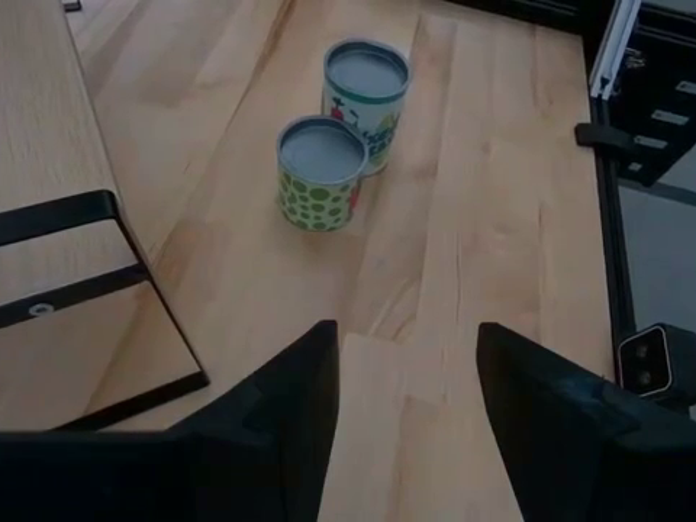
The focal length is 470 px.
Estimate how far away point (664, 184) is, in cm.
168.2
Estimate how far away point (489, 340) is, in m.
0.100
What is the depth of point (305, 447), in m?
0.071
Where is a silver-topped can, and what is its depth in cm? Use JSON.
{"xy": [367, 73], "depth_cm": 33.9}
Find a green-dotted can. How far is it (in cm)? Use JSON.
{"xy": [322, 152], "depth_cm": 33.2}
